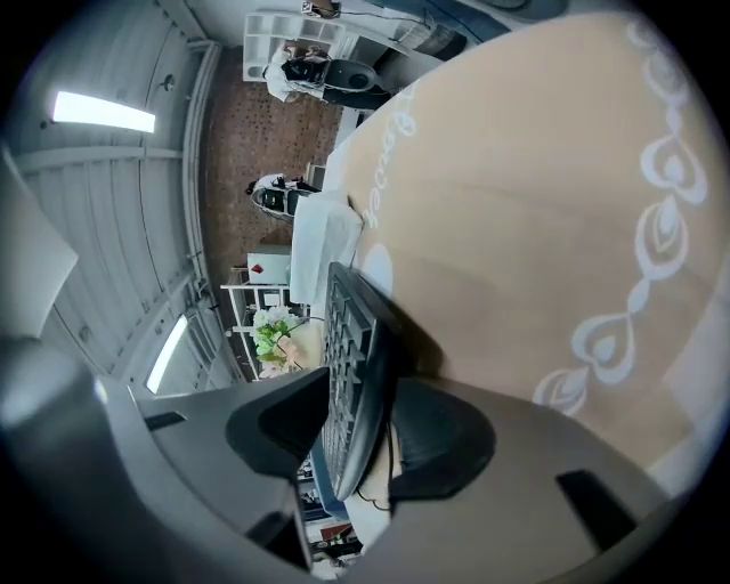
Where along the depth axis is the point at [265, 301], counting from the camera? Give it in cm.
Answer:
275.7 centimetres.
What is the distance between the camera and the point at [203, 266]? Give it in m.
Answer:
2.448 metres.
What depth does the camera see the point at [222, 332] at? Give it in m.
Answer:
3.409 metres.
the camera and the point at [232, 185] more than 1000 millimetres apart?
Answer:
Yes.
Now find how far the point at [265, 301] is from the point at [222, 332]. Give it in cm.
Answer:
196.5 centimetres.
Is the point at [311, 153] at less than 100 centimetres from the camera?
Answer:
No.
